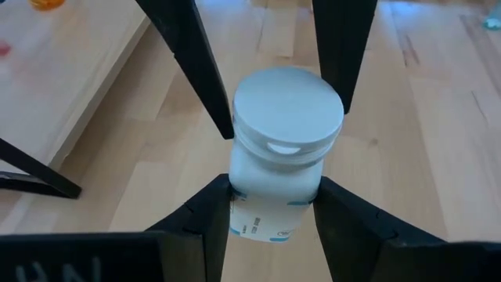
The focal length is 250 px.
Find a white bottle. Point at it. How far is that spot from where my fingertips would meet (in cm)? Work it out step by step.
Where the fingertips would meet: at (276, 187), depth ≈ 11.0 cm
White bottle: at (283, 157), depth ≈ 8.3 cm
Forward = object depth - fingertip depth = 8.3 - 11.0 = -2.7 cm
Right of the fingertips ≈ 0.0 cm
Down from the fingertips ≈ -1.5 cm
Straight-line distance = √(forward² + right² + down²) = √((-2.7)² + 0.0² + (-1.5)²) = 3.1 cm
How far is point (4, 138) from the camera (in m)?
0.214
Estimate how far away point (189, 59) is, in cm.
8.4
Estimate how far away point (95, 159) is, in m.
0.252
